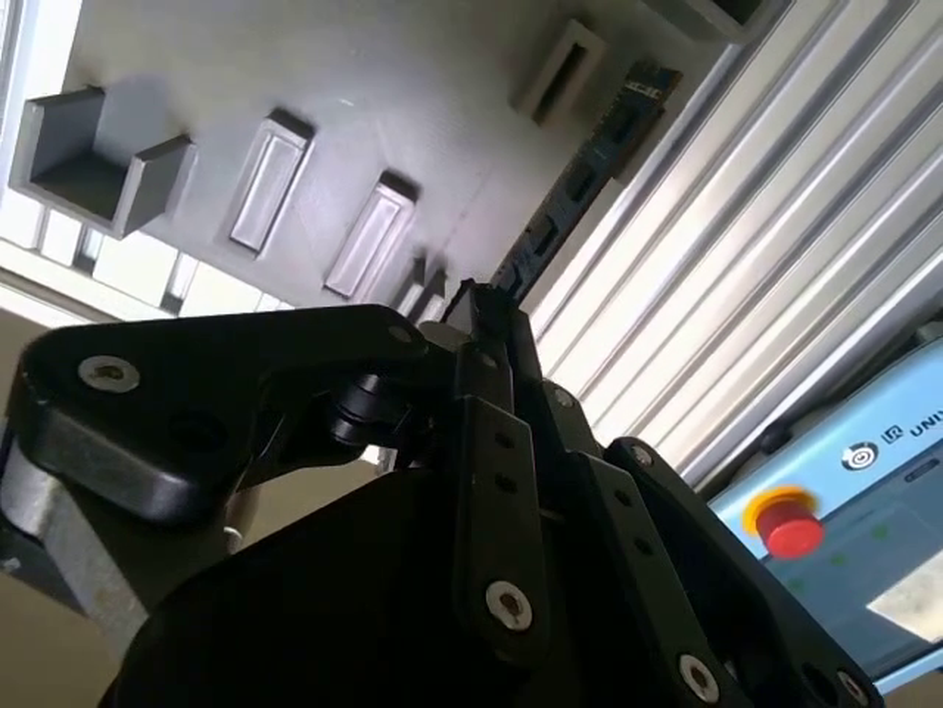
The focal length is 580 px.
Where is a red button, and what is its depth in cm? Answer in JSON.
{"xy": [790, 530], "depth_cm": 28.6}
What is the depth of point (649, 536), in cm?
8.5
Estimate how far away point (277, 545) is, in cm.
6.7
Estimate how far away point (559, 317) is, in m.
0.282
